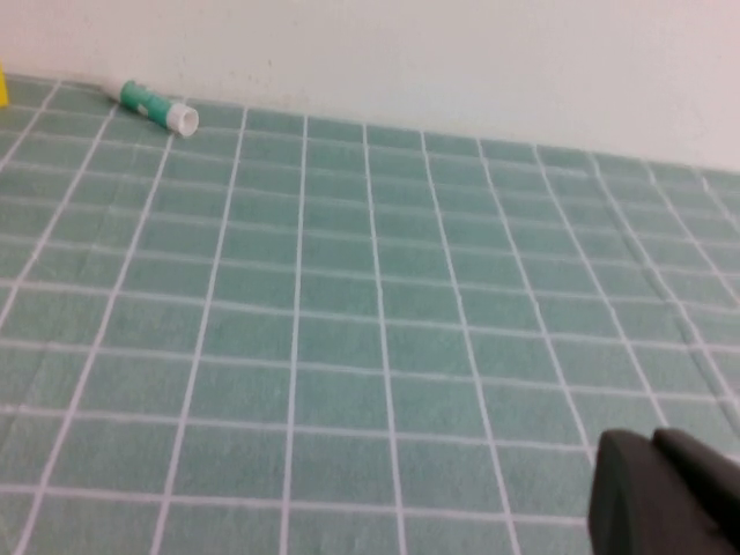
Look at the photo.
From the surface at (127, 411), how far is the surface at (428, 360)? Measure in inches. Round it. 6 inches
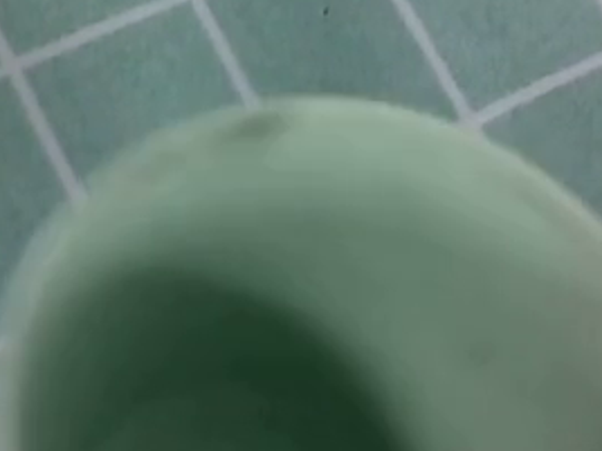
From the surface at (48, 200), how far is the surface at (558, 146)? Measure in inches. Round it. 4 inches
